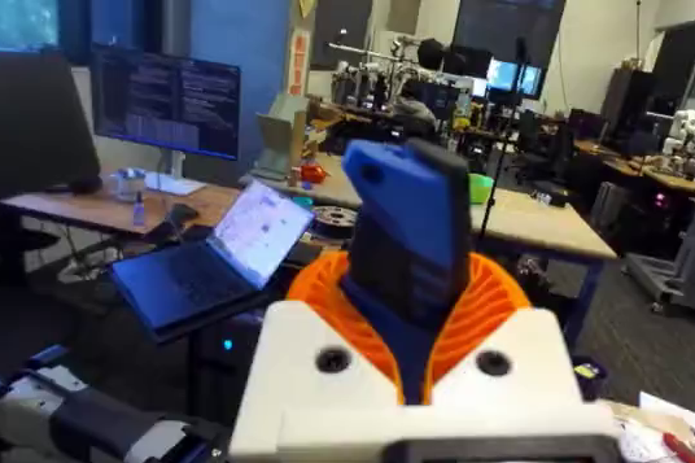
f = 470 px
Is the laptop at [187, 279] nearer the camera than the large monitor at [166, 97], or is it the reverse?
The laptop.
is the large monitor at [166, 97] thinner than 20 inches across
Yes.
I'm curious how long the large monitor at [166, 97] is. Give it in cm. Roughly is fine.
60 centimeters.
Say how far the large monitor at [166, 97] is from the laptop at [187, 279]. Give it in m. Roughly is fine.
1.04 meters.
